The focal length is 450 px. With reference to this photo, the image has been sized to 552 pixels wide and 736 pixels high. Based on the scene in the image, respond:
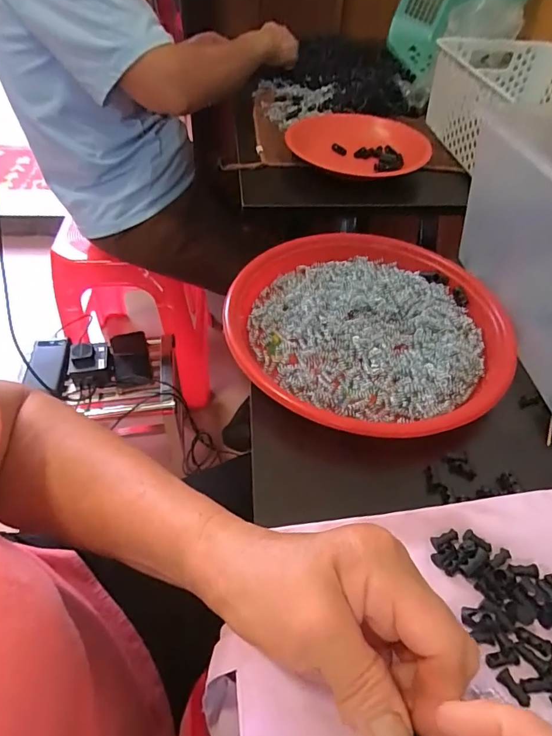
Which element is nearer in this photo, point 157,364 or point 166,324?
point 157,364

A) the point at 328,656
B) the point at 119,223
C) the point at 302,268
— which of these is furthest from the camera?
the point at 119,223

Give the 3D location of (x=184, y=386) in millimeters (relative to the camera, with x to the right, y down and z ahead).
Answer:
(-250, 51, 1225)

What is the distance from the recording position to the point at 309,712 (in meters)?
0.215

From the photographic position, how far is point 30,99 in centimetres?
71.2

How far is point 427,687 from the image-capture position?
18.3cm

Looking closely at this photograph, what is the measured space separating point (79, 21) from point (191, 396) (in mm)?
843

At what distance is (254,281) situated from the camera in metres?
0.422

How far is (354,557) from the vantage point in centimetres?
19.0

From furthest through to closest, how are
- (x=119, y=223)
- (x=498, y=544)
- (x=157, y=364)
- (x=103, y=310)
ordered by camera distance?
1. (x=103, y=310)
2. (x=157, y=364)
3. (x=119, y=223)
4. (x=498, y=544)

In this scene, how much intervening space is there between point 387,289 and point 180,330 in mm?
809

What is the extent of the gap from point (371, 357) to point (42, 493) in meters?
0.258

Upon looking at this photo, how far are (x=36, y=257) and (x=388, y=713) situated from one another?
192.4 centimetres

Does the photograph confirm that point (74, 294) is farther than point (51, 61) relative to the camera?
Yes

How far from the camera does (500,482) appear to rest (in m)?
0.313

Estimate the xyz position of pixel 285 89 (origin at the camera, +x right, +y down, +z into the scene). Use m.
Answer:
(0.016, -0.482, 0.772)

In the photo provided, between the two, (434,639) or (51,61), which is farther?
(51,61)

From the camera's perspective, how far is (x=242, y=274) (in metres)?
0.410

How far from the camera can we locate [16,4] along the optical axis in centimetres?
58.4

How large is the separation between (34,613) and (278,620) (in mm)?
111

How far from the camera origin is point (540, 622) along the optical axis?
9.92 inches

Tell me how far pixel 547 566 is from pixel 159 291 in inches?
36.23

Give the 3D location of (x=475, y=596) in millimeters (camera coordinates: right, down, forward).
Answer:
(115, 132, 260)
